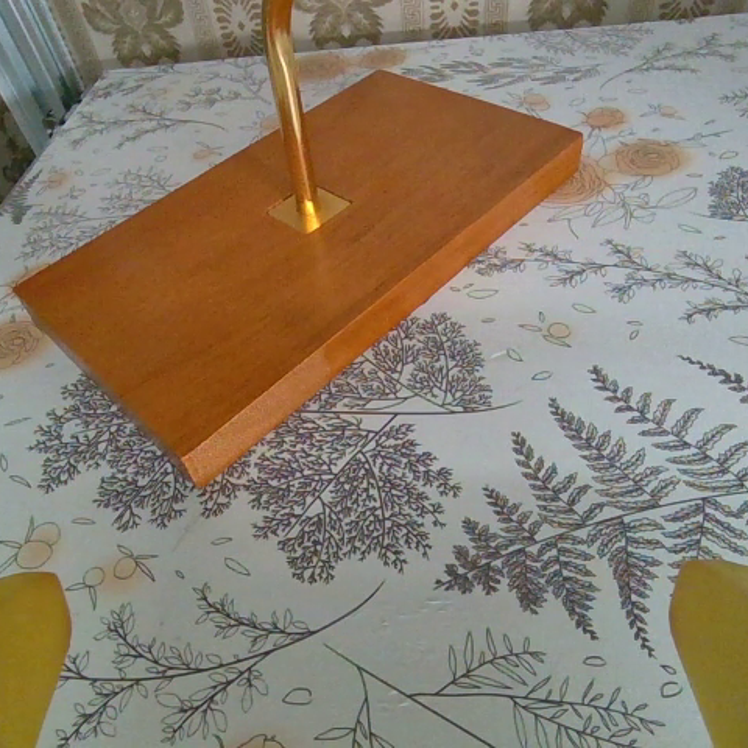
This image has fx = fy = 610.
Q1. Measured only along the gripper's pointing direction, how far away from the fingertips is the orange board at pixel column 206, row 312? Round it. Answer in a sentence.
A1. Looking down the gripper's axis, the fingertips are behind the orange board at pixel column 206, row 312 by 5 in.

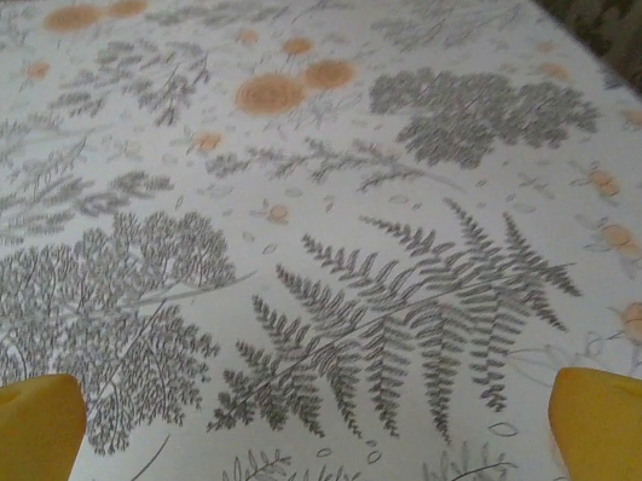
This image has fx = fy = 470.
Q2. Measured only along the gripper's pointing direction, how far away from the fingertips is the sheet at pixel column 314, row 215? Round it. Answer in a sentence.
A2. Looking down the gripper's axis, the fingertips are behind the sheet at pixel column 314, row 215 by 5 in.

